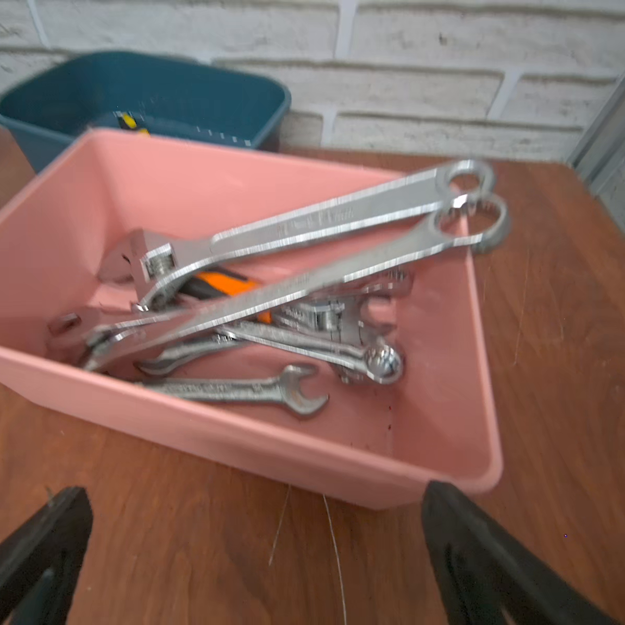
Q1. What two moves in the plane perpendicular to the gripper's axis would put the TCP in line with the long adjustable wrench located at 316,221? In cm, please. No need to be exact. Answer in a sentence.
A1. I'd say 3 cm right and 4 cm up.

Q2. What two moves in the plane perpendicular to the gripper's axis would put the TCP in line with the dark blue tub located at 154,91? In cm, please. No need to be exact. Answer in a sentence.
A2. I'd say 13 cm left and 12 cm up.

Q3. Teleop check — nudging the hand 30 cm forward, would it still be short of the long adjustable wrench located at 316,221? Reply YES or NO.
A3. NO

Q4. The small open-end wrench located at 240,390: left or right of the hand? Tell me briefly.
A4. Left, judging by the image.

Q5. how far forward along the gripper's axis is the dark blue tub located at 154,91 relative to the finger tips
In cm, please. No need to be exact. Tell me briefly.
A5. 39 cm or so.

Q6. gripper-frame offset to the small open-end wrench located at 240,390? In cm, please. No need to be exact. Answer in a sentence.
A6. Go 2 cm left, 4 cm down and 10 cm forward.

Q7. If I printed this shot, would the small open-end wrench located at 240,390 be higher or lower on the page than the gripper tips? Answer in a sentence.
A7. In the shot, the small open-end wrench located at 240,390 appears higher than the gripper tips.

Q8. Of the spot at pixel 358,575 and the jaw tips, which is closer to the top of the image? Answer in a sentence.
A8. The jaw tips are closer to the top edge than the spot at pixel 358,575.

